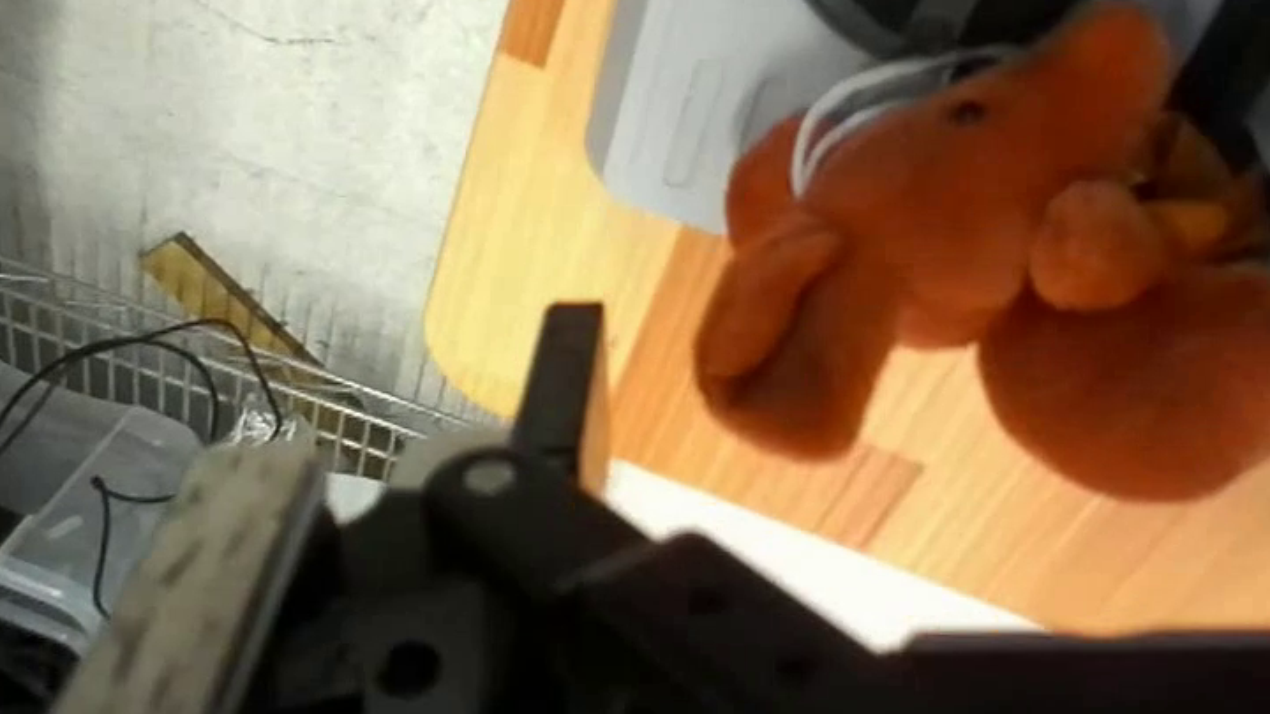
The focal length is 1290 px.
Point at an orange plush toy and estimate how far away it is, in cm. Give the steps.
Location: (1022, 221)
Endpoints: (716, 415), (1259, 205)
Size in pixels = sqrt((1259 - 716)^2 + (415 - 205)^2) = 582 px
True size: about 6.7 cm
Depth = focal length * true size / size in pixels = 1290 * 6.7 / 582 = 14.9 cm
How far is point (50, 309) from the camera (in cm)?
106.4
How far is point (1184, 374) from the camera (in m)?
0.132
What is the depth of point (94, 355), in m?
1.030
